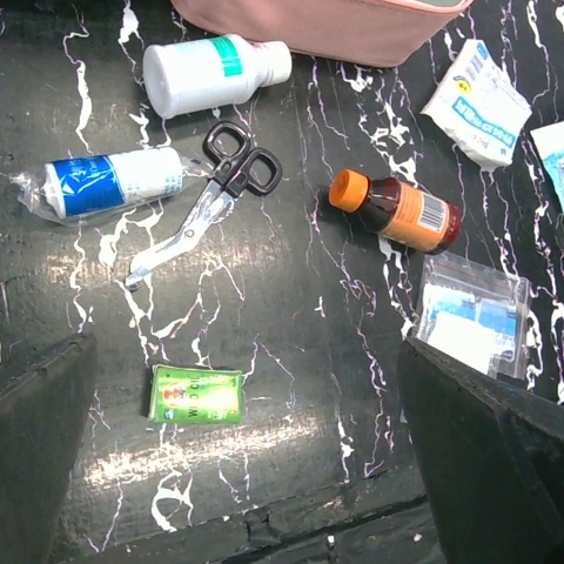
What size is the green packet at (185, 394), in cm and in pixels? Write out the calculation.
Real size ≈ 5.8 cm
Edge pixels: (151, 393), (242, 396)
Size in pixels = √((242 - 151)² + (396 - 393)²) = 91 px
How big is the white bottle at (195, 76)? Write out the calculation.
Real size ≈ 10.3 cm
Edge pixels: (144, 83), (290, 64)
Size in pixels = √((290 - 144)² + (83 - 64)²) = 147 px
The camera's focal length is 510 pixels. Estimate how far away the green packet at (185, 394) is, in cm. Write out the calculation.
Depth = focal length · real size / size in pixels = 510 · 5.8 / 91 = 32.5 cm
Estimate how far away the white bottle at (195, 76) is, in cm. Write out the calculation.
Depth = focal length · real size / size in pixels = 510 · 10.3 / 147 = 35.7 cm
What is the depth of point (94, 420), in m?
0.314
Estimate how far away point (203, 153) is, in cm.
36.6
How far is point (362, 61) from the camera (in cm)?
41.9
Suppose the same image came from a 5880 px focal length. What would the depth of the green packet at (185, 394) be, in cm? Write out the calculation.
Depth = focal length · real size / size in pixels = 5880 · 5.8 / 91 = 374.8 cm
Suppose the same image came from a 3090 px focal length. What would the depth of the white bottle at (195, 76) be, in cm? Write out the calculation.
Depth = focal length · real size / size in pixels = 3090 · 10.3 / 147 = 216.5 cm
